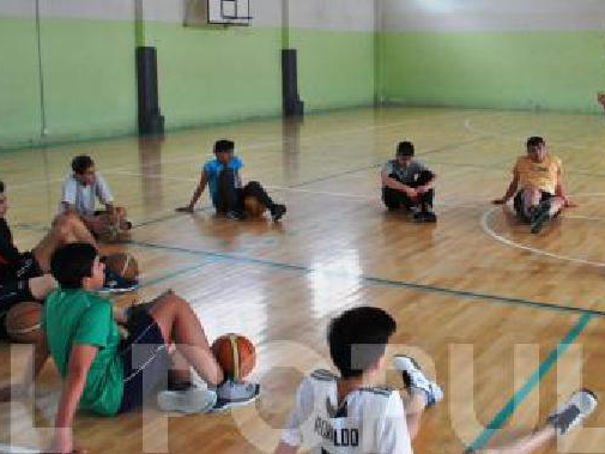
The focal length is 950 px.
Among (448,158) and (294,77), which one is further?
(294,77)

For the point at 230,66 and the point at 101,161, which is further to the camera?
the point at 230,66

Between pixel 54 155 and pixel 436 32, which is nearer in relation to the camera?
pixel 54 155

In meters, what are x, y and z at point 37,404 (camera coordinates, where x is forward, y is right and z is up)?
(4.46, -1.21, -0.81)

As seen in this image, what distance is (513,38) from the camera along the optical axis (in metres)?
22.5

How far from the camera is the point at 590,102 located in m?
21.7

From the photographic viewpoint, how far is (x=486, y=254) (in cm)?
721

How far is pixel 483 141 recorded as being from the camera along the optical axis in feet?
51.0

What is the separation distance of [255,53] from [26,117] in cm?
619

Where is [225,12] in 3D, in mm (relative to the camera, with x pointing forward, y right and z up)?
(18492, -1477, 4157)

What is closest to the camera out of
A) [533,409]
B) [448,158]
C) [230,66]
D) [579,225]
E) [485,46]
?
[533,409]

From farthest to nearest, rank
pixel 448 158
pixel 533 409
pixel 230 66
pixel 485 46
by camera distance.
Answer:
pixel 485 46, pixel 230 66, pixel 448 158, pixel 533 409

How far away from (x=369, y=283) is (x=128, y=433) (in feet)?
8.79

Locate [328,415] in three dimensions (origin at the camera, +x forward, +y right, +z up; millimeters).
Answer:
(2902, 81, -576)

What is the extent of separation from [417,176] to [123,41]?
9528mm

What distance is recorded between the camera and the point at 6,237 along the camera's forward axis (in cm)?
617

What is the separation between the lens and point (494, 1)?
22533 mm

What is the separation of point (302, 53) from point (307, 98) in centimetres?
105

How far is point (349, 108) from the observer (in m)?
23.3

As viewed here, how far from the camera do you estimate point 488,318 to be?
5.57 m

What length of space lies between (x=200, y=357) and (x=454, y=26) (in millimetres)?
20236

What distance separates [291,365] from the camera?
488 centimetres

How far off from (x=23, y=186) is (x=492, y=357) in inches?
293
